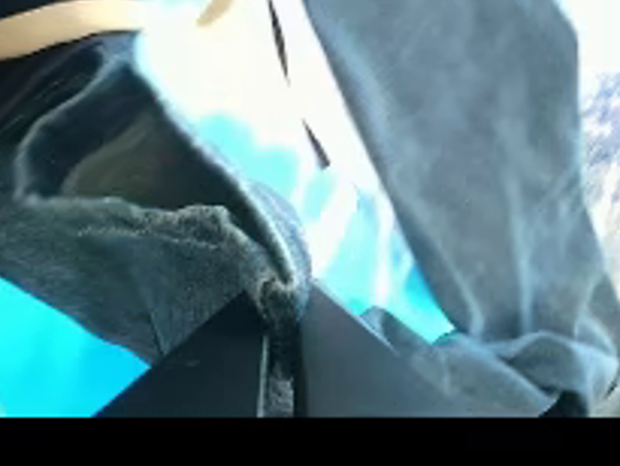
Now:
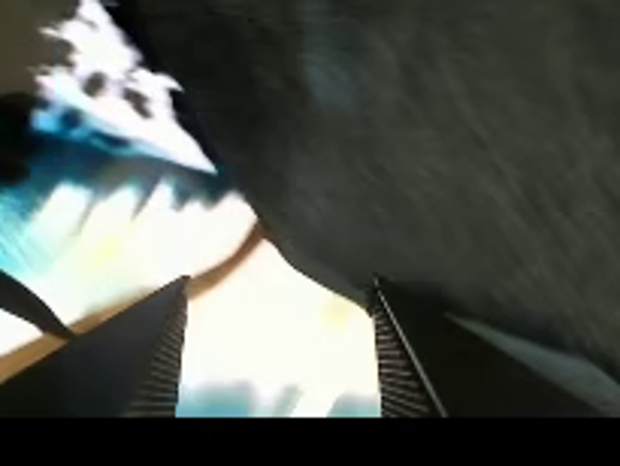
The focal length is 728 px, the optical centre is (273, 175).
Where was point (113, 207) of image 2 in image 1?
out of view
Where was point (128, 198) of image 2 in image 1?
out of view
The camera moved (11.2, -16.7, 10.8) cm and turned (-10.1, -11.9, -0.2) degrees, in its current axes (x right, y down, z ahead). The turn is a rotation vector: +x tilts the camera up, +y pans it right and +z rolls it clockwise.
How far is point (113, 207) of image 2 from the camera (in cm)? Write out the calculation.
Match in image 1: out of view, so can't triangulate
Depth by eye ~ 22.3 cm
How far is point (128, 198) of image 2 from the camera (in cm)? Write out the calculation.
Match in image 1: out of view, so can't triangulate
Depth by eye ~ 22.5 cm
